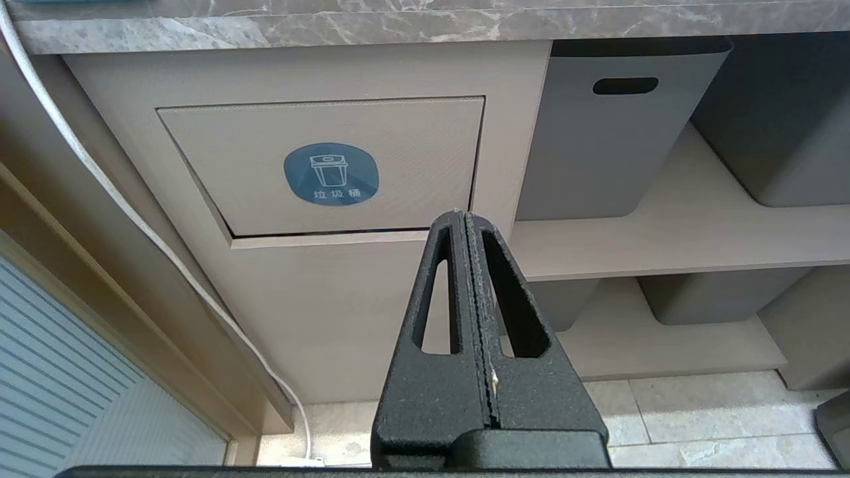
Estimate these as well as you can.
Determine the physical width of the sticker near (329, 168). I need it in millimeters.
Probably around 99 mm.
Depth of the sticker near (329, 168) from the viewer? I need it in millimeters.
Roughly 464 mm.
